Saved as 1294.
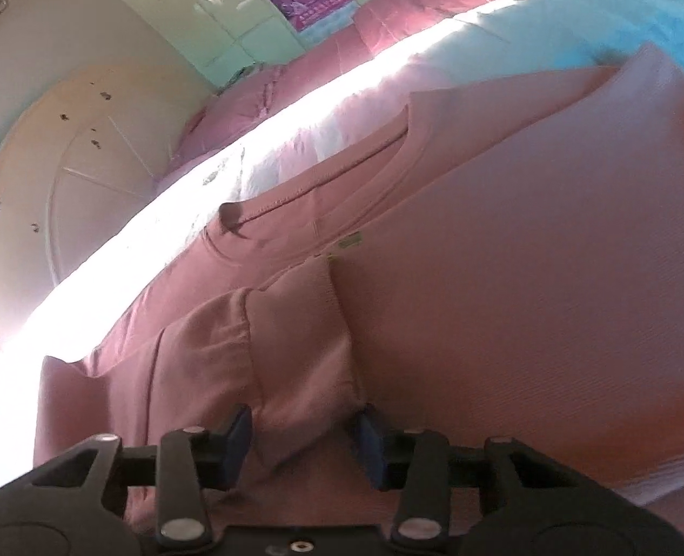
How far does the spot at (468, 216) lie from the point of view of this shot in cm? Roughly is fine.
18 cm.
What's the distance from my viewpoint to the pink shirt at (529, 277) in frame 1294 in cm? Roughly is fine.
15 cm.
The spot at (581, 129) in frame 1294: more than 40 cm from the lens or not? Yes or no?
No.
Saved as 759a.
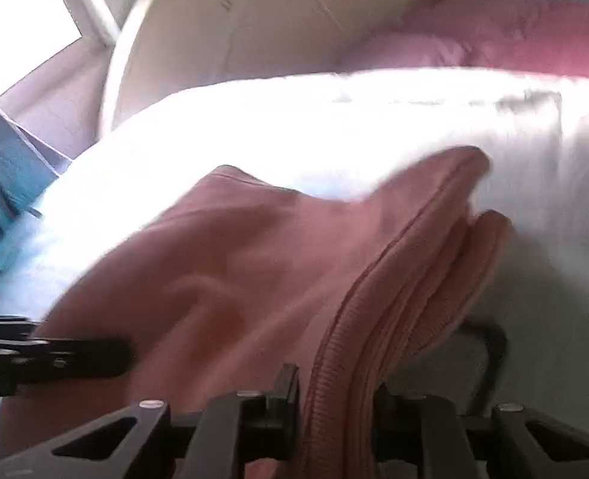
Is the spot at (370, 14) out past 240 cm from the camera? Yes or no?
No.
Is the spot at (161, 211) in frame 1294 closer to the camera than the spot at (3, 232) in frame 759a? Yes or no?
Yes.
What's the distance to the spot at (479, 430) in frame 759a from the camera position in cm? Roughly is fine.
8 cm.
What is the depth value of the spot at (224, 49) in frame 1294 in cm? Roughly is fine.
207 cm.
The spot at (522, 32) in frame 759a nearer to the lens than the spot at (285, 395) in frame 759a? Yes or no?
No.
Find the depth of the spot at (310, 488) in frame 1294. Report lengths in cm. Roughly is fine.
13 cm.
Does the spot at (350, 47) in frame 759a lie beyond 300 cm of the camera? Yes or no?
No.
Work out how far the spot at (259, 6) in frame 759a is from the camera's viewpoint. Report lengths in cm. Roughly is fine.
104 cm.
